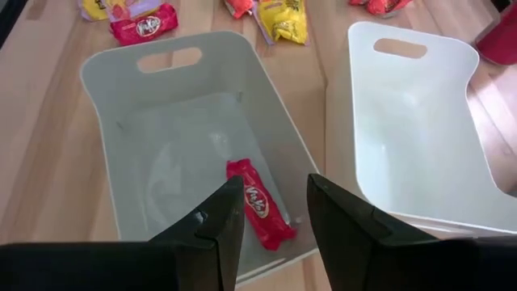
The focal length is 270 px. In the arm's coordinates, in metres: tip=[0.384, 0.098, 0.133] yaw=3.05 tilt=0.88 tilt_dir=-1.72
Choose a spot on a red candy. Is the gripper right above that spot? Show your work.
Red candy: at (273, 230)
Going straight down, the gripper lands at: (260, 241)
Gap right in the picture ≈ 0.011 m
Gap up in the picture ≈ 0.008 m
Picture right, in the arm's axes = (cos(yaw), sin(yaw)) = (cos(3.05), sin(3.05)) = (-0.996, 0.091)
Picture up, in the arm's axes = (-sin(yaw), cos(yaw)) = (-0.091, -0.996)
Move = gap right × picture right + gap up × picture up = 0.011 × (-0.996, 0.091) + 0.008 × (-0.091, -0.996) = (-0.012, -0.007) m
New position = tip + move = (0.384, 0.098) + (-0.012, -0.007) = (0.372, 0.091) m
Length of the move = √((-0.012)² + (-0.007)²) = 0.014 m
Lined up (within 0.02 m)? 0.014 < 0.02, so yes
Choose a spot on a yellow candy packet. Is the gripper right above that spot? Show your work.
Yellow candy packet: at (280, 17)
Going straight down, the gripper lands at: (260, 241)
Gap right in the picture ≈ 0.027 m
Gap up in the picture ≈ 0.283 m
Picture right, in the arm's axes = (cos(yaw), sin(yaw)) = (cos(3.05), sin(3.05)) = (-0.996, 0.091)
Picture up, in the arm's axes = (-sin(yaw), cos(yaw)) = (-0.091, -0.996)
Move = gap right × picture right + gap up × picture up = 0.027 × (-0.996, 0.091) + 0.283 × (-0.091, -0.996) = (-0.053, -0.279) m
New position = tip + move = (0.384, 0.098) + (-0.053, -0.279) = (0.331, -0.181) m
Length of the move = √((-0.053)² + (-0.279)²) = 0.284 m
Lined up (within 0.02 m)? 0.284 ≥ 0.02, so no
